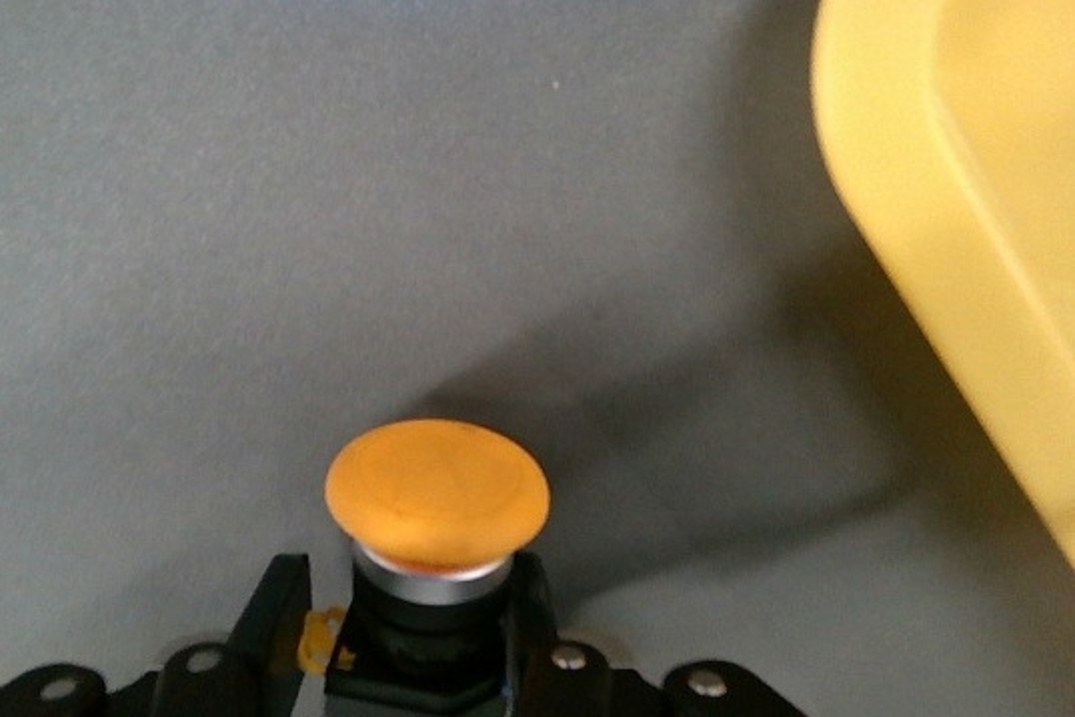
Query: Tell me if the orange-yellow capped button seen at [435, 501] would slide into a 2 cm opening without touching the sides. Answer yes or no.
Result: No.
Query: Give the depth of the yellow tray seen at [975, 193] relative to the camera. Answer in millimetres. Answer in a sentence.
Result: The yellow tray seen at [975, 193] sits 104 mm from the camera.
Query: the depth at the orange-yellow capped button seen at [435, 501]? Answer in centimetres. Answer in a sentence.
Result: In camera coordinates, the orange-yellow capped button seen at [435, 501] has a depth of 12.5 cm.
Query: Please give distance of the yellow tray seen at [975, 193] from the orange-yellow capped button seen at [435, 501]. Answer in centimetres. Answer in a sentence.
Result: Measured in 3D, the distance from the yellow tray seen at [975, 193] to the orange-yellow capped button seen at [435, 501] is 8.9 cm.
